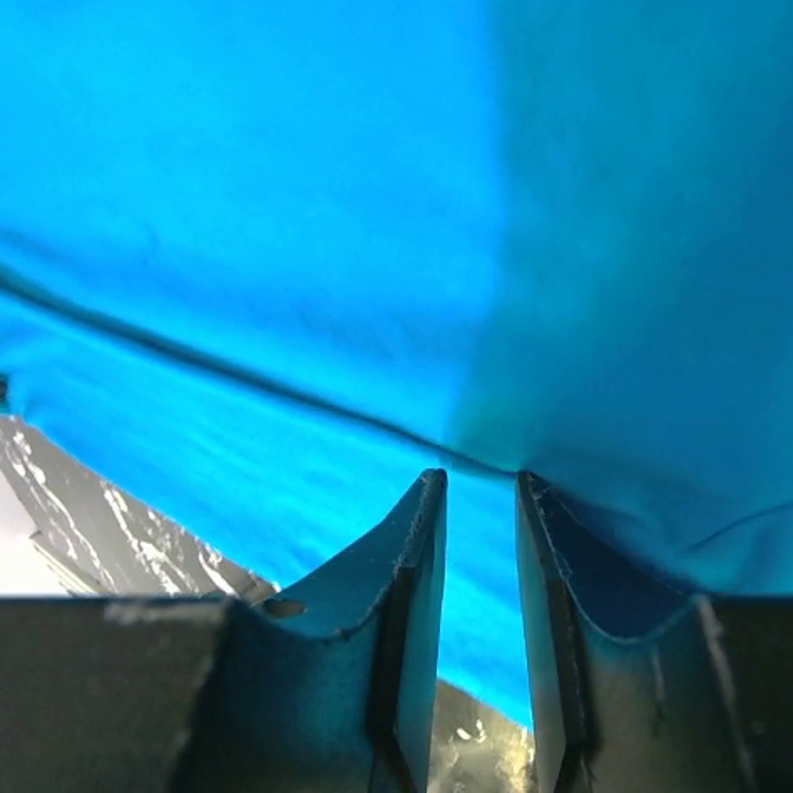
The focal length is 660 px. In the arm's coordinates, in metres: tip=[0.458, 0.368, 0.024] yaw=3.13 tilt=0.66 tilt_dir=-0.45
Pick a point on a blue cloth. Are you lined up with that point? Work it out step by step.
Blue cloth: pixel (668, 250)
Where the gripper would land if it went straight down: (494, 469)
Error right in the image ≈ 0.033 m
Error up in the image ≈ 0.062 m
Image right, in the arm's axes = (cos(yaw), sin(yaw)) = (cos(3.13), sin(3.13)) = (-1.000, 0.012)
Image up, in the arm's axes = (-sin(yaw), cos(yaw)) = (-0.012, -1.000)
Move = error right × image right + error up × image up = 0.033 × (-1.000, 0.012) + 0.062 × (-0.012, -1.000) = (-0.034, -0.062) m
Target = tip + move = (0.458, 0.368) + (-0.034, -0.062) = (0.424, 0.306) m
Distance to move = √((-0.034)² + (-0.062)²) = 0.071 m
Lined up (within 0.02 m)? 0.071 ≥ 0.02, so no
